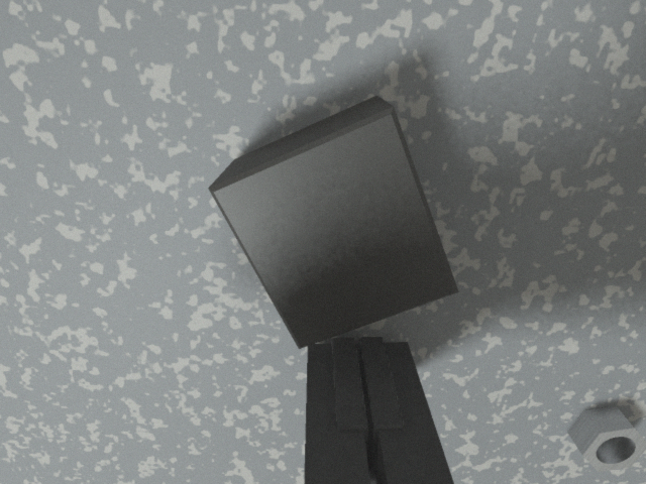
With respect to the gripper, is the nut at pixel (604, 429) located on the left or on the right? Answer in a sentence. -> Relative to my fingers, the nut at pixel (604, 429) is on my right.
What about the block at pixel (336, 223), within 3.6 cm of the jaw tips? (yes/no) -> no
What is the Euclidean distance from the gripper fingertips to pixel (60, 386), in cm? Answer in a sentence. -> The Euclidean distance from the gripper fingertips to pixel (60, 386) is 8.7 cm.
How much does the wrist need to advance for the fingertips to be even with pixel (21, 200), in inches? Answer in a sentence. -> Along the gripper's pointing direction, pixel (21, 200) lies ahead of the fingertips by 0.2 in.
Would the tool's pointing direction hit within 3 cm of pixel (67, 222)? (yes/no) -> no
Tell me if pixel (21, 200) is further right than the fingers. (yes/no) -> no
